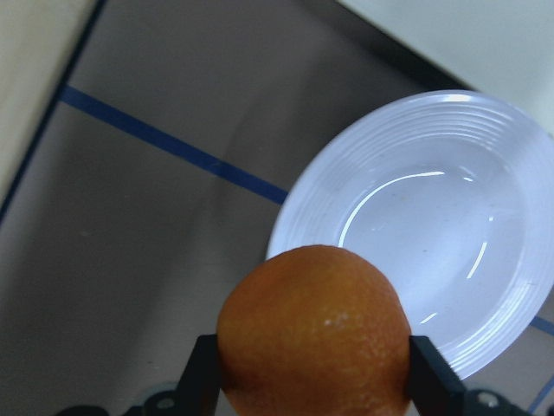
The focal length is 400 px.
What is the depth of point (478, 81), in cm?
26.8
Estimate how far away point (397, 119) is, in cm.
23.2
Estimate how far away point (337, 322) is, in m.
0.13
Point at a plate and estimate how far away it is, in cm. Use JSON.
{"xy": [434, 188], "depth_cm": 27.3}
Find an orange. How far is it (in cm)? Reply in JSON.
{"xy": [314, 328], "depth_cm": 13.2}
